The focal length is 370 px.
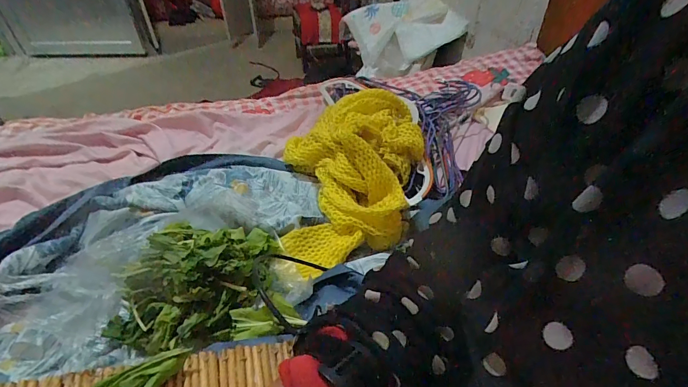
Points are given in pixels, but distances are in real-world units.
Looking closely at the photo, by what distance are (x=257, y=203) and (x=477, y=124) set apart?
1.496 feet

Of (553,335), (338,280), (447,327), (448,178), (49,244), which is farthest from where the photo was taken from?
(448,178)

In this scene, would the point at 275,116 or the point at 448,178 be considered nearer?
the point at 448,178

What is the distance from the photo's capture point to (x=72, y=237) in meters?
0.512

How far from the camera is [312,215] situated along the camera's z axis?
21.32 inches

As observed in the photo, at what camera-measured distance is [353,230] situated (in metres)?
0.503

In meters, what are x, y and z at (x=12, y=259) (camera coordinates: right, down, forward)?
(-0.416, 0.083, 0.459)

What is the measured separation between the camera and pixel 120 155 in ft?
2.311

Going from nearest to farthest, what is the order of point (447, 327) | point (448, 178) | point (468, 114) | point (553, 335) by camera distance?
point (553, 335) < point (447, 327) < point (448, 178) < point (468, 114)

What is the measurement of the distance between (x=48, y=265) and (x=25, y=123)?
48.7cm

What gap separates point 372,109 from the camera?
647mm

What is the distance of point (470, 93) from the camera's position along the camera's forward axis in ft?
2.436

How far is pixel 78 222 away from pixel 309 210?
1.127 ft

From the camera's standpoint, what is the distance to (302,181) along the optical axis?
0.605 meters

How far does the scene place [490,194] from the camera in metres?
0.229

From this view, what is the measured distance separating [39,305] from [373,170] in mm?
462

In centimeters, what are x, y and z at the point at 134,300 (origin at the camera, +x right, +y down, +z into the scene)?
(-24.4, 12.4, 42.5)

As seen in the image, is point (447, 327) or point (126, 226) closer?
point (447, 327)

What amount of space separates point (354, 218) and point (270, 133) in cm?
32.6

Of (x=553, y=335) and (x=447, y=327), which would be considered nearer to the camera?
(x=553, y=335)

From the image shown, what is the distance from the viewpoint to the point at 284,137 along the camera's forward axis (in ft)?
2.396

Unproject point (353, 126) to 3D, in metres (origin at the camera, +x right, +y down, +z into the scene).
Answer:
(0.015, -0.105, 0.573)

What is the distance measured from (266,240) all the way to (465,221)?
0.301 metres
